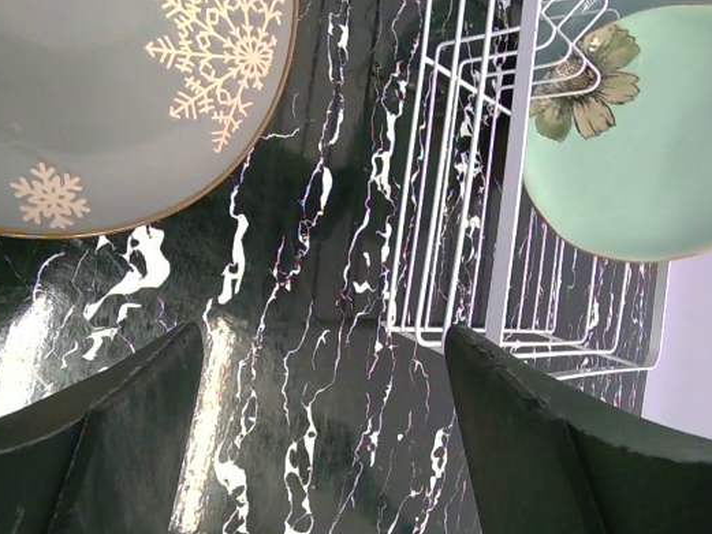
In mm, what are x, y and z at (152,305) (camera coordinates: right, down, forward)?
(-105, 20, 271)

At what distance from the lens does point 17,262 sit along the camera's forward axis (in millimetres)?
225

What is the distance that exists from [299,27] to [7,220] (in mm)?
219

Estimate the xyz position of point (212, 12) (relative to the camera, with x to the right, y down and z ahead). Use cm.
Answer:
(-6.3, -11.1, 22.9)

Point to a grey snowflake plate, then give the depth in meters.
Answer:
[74, 70], 0.199 meters

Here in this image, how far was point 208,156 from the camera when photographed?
0.755ft

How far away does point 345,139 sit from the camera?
360mm

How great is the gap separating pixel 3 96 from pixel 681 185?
0.446 meters

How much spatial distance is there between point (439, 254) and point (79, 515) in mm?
392

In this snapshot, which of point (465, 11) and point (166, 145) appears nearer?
point (166, 145)

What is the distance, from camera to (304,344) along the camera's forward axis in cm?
34.8

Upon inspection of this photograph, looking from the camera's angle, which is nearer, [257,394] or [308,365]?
[257,394]

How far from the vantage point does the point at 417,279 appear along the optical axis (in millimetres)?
428

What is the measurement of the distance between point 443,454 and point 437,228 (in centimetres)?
20.0

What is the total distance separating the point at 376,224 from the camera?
389 millimetres

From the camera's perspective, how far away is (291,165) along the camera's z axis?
0.330 metres

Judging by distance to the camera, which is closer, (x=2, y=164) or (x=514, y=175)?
(x=2, y=164)

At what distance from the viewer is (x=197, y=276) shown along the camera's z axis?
28.8 centimetres
